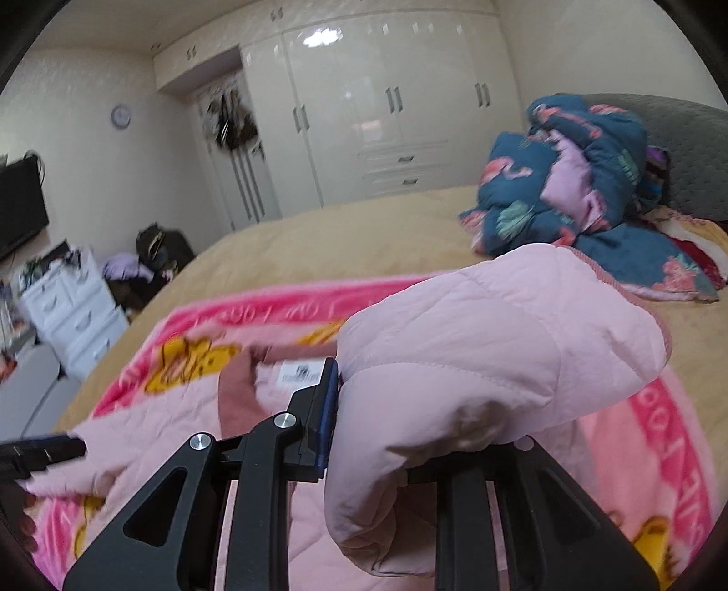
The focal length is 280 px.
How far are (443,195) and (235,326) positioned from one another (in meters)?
1.132

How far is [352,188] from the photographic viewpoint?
7.594ft

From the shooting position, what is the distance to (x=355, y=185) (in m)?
2.305

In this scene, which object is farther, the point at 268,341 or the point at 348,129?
the point at 348,129

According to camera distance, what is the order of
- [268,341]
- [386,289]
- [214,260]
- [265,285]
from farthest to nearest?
[214,260] → [265,285] → [386,289] → [268,341]

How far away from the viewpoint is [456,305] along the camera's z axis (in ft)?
0.296

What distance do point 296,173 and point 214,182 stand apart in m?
1.318

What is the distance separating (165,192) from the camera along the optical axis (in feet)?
6.747

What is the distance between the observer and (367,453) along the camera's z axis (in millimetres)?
61

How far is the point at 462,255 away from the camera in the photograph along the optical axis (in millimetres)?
685

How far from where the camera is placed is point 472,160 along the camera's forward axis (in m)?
2.131

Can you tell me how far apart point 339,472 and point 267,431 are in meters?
0.023

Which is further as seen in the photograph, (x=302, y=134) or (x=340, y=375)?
(x=302, y=134)

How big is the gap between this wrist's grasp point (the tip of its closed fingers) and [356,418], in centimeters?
5.7

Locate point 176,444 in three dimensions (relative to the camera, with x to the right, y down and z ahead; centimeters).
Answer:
(-25.1, 19.8, 27.8)

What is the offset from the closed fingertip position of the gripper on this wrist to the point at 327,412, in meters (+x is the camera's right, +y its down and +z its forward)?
(-0.012, -0.001, -0.048)

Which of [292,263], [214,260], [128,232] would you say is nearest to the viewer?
[292,263]

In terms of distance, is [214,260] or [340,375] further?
[214,260]

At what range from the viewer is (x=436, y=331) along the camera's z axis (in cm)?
8.2

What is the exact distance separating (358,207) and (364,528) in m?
1.369

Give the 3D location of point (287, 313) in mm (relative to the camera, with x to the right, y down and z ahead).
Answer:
(-153, 30, 561)

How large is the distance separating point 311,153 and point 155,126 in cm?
170.1

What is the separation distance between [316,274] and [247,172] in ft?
8.511

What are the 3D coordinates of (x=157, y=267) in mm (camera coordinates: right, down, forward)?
(-1464, -219, 1597)

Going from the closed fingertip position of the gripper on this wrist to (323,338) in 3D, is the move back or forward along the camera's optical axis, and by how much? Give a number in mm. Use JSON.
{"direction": "forward", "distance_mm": 339}

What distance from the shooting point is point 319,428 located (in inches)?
2.88

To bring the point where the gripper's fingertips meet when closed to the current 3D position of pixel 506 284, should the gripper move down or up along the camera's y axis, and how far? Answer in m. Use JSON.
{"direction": "up", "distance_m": 0.042}
